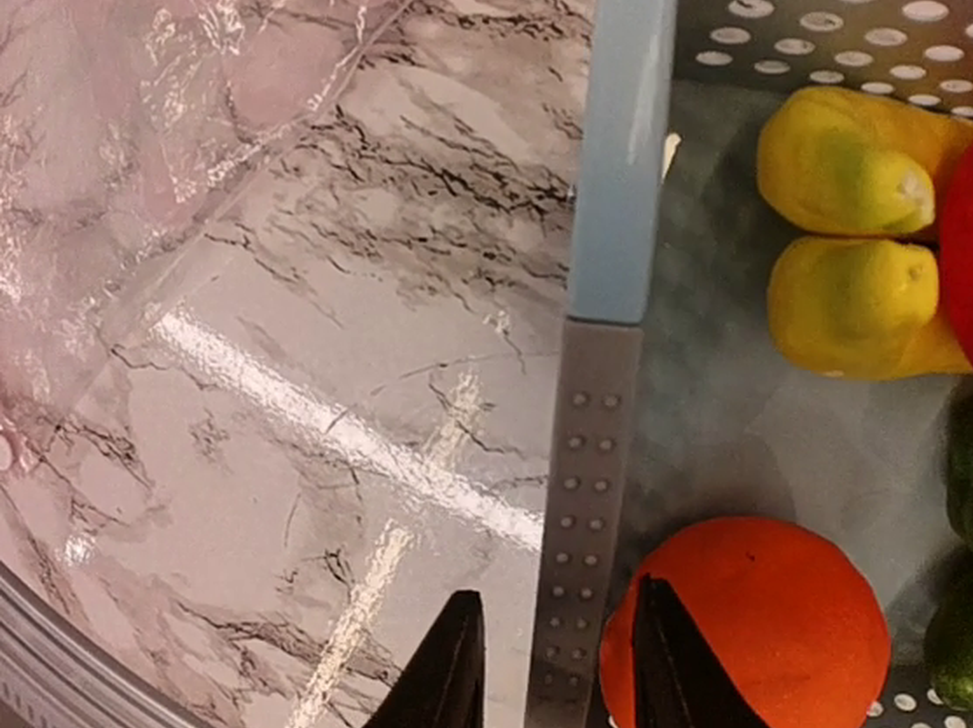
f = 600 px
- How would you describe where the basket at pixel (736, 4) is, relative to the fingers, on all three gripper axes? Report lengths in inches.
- Right 1.4 inches, up 3.8 inches, forward 2.0 inches.
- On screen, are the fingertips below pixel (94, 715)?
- No.
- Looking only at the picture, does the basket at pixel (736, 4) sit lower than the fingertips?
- No.
